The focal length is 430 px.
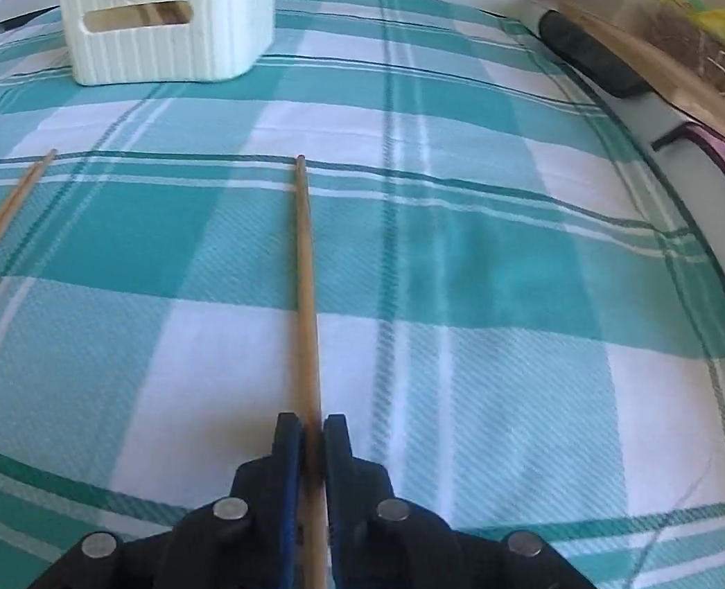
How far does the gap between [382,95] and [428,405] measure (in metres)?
0.228

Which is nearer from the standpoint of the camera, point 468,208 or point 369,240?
point 369,240

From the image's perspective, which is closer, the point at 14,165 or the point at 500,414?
the point at 500,414

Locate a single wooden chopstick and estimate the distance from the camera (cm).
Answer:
(306, 284), 15.9 cm

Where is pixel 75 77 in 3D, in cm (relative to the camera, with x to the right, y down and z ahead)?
(-23.0, -18.7, 26.0)

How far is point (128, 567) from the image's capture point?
5.4 centimetres

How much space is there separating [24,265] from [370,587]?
185 mm

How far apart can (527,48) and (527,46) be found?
0.055ft

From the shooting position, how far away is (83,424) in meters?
0.111

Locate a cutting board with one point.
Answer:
(683, 83)

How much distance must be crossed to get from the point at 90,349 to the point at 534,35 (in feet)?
2.104

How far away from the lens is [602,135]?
29.5cm

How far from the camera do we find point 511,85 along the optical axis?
33.8 cm

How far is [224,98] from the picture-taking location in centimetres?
25.4

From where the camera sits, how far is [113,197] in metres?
0.179

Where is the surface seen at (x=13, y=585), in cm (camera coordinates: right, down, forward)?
(-10.0, 8.6, 7.0)

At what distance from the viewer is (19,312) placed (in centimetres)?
13.0

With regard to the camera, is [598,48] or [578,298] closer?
[578,298]

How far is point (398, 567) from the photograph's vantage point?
0.207 feet
